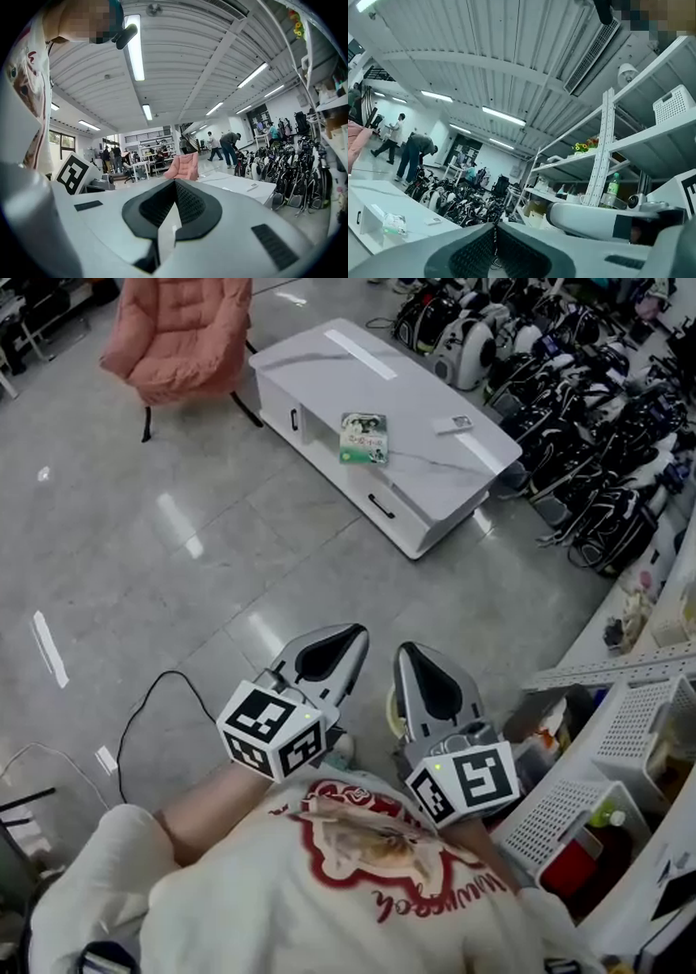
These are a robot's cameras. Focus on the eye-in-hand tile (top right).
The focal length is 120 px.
I need the actual distance from the book at column 393, row 223 to the point at column 536, row 127, not the on-screen one. Tell me briefly. Answer: Approximately 3.97m.
Is it more than 6m from the camera to the point at column 488, row 110? Reply YES or NO. Answer: NO
I'm trying to figure out if the book at column 393, row 223 or the point at column 420, row 141 is closer to the camera. Which? Tell me briefly. Answer: Closer: the book at column 393, row 223
Say the depth of the point at column 579, row 103. Tell me briefly. Answer: Approximately 2.47m.
Need depth of the point at column 475, row 186 from the camera. Tell me briefly. Answer: Depth: 3.78m.
Which is farther away in this picture, the point at column 536, row 127 or the point at column 484, row 143? Answer in a sentence. Answer: The point at column 484, row 143 lies farther out.
